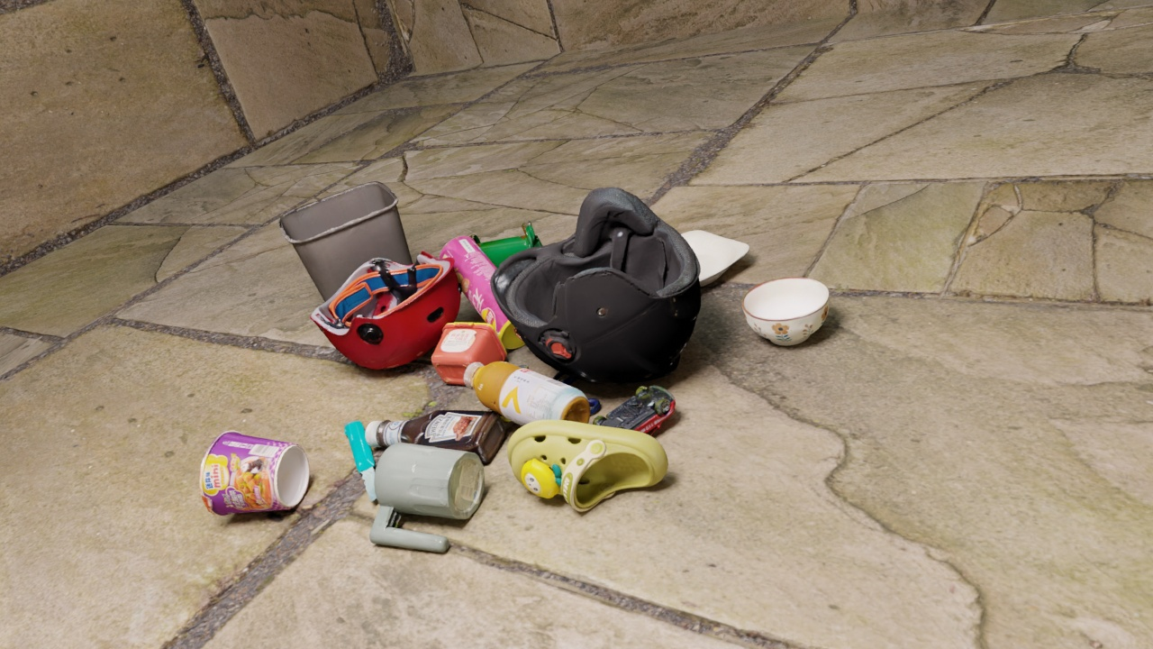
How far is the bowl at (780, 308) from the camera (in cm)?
111.1
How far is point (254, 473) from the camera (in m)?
1.02
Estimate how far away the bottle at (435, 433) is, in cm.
109.4
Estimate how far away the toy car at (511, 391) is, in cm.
112.4
